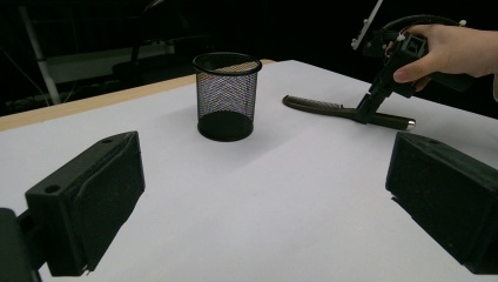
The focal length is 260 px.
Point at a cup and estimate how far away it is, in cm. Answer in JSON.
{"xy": [219, 122], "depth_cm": 33.9}
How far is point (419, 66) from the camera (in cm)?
32.8
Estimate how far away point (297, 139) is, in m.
0.373
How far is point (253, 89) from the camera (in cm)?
33.2
